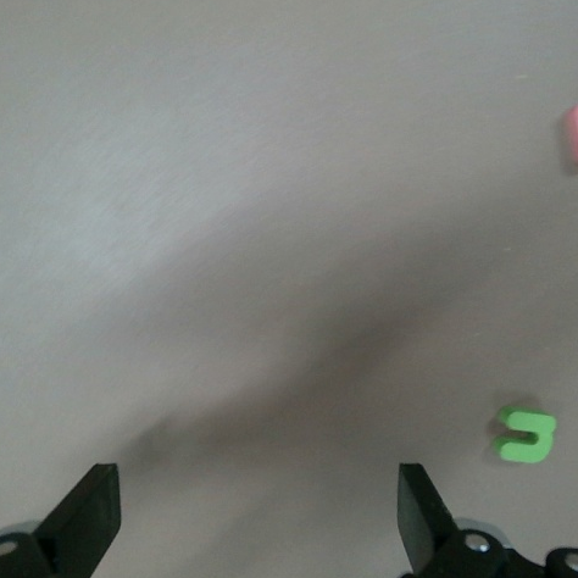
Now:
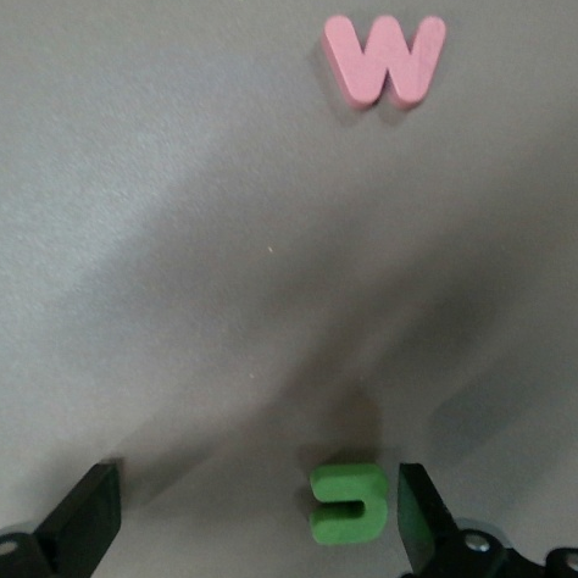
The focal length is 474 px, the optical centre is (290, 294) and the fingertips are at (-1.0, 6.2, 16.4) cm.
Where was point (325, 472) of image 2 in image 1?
[516, 410]
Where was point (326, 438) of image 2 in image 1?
[520, 386]
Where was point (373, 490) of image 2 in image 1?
[547, 427]
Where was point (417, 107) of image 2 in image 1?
out of view
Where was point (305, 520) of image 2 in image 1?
[489, 441]
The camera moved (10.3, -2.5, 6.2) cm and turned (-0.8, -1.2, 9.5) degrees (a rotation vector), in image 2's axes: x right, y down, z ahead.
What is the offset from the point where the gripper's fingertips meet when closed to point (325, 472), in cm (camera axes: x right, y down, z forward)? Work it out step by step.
In image 1: (516, 410)
Lens distortion: small
Corrected for the turn = (516, 410) rotated by (0.8, 1.2, -9.5) degrees = (543, 364)
Parallax in x = 543 − 325 = 218 px
Pixels from centre = 543 − 290 = 253 px
Depth = (focal length × move right − pixels from centre × move ahead) ÷ parallax = (474 × 10.3 − 253 × 6.2) ÷ 218 = (4882.2 − 1568.6) ÷ 218 = 3313.6 ÷ 218 = 15.2 cm
Right of the camera = (x − centre x) × depth ÷ focal length = (325 − 290) × 15.2 ÷ 474 = 1.1 cm
Down from the camera = (y − centre y) × depth ÷ focal length = (472 − 294) × 15.2 ÷ 474 = 5.7 cm
From the fingertips = (right, down, depth) − fingertips = (1.1, 5.7, 15.2) − (-1.0, 6.2, 16.4) = (2.1, -0.5, -1.2) cm
Is that point where the fingertips would close? maybe
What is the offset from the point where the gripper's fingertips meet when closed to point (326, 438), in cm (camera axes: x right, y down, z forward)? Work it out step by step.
In image 1: (520, 386)
Lens distortion: small
Corrected for the turn = (520, 386) rotated by (0.8, 1.2, -9.5) degrees = (544, 340)
Parallax in x = 544 − 326 = 218 px
Pixels from centre = 544 − 290 = 254 px
Depth = (focal length × move right − pixels from centre × move ahead) ÷ parallax = (474 × 10.3 − 254 × 6.2) ÷ 218 = (4882.2 − 1574.8) ÷ 218 = 3307.4 ÷ 218 = 15.2 cm
Right of the camera = (x − centre x) × depth ÷ focal length = (326 − 290) × 15.2 ÷ 474 = 1.2 cm
Down from the camera = (y − centre y) × depth ÷ focal length = (438 − 294) × 15.2 ÷ 474 = 4.6 cm
From the fingertips = (right, down, depth) − fingertips = (1.2, 4.6, 15.2) − (-1.0, 6.2, 16.4) = (2.2, -1.6, -1.2) cm
Is that point where the fingertips would close? maybe
